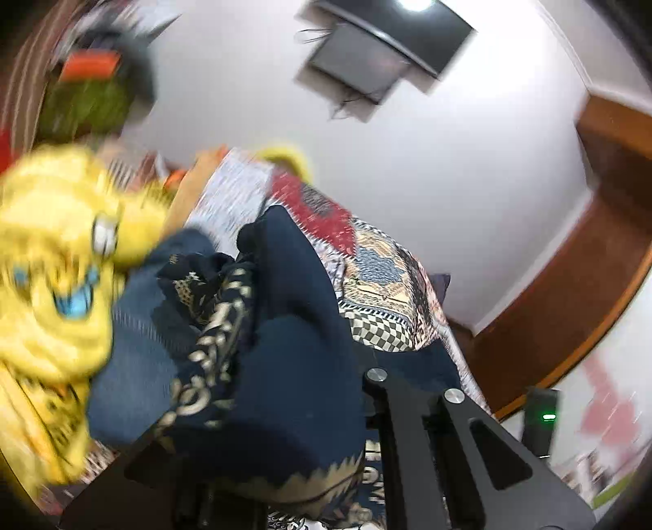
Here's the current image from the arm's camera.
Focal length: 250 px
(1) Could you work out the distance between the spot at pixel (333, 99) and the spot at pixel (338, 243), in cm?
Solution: 83.1 cm
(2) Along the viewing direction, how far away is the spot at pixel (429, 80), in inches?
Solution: 35.4 in
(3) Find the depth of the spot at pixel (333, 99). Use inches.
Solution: 38.3 in
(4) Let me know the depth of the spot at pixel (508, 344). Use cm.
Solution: 153.5 cm
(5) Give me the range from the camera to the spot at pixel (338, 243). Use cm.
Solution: 53.5 cm
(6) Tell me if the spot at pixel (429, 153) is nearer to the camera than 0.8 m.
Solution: no
